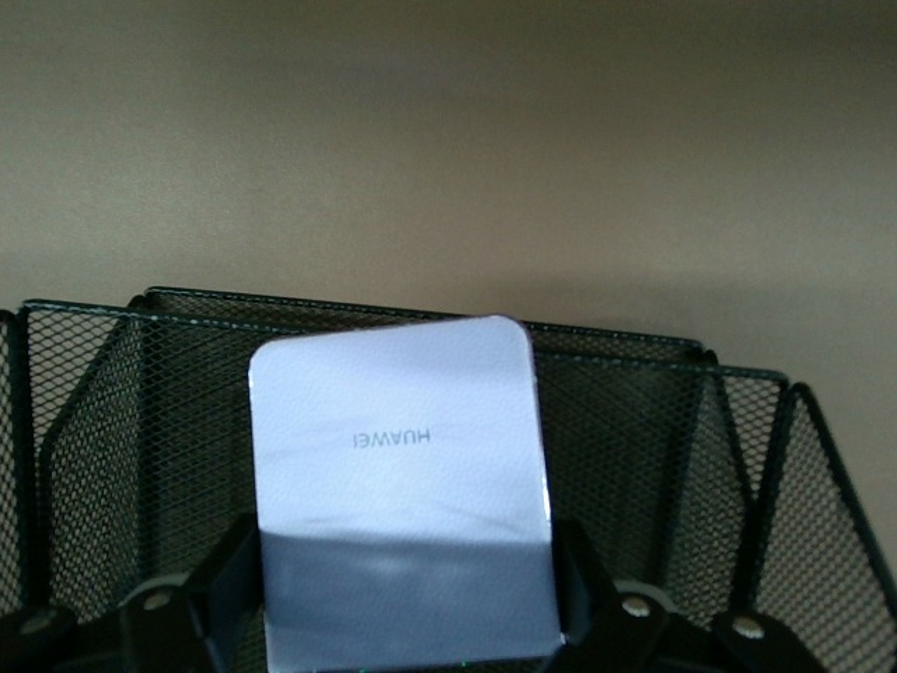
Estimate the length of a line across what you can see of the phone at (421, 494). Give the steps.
Physical span ≈ 7.3 cm
Endpoints: (257, 511), (547, 482)
Apparent span = sqrt((547 - 257)^2 + (511 - 482)^2) = 291 px
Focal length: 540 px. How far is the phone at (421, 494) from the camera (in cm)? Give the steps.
Distance = focal length * physical span / apparent span = 540 * 7.3 / 291 = 13.5 cm
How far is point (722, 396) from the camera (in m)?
0.217
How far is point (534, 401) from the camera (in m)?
0.136
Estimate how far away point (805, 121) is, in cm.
22.8
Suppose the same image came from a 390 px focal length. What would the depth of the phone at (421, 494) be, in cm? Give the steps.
Distance = focal length * physical span / apparent span = 390 * 7.3 / 291 = 9.8 cm
